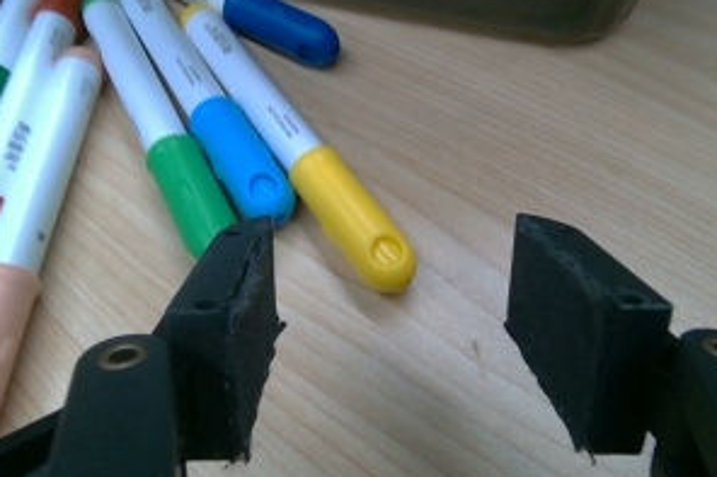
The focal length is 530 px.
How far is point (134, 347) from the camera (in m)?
0.067
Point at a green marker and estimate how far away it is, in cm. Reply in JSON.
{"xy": [178, 163], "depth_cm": 15.5}
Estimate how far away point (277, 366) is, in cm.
13.9
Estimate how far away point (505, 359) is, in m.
0.137
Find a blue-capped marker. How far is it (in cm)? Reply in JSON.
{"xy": [238, 153], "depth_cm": 15.6}
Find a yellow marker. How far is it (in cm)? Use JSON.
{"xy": [359, 226], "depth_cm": 14.3}
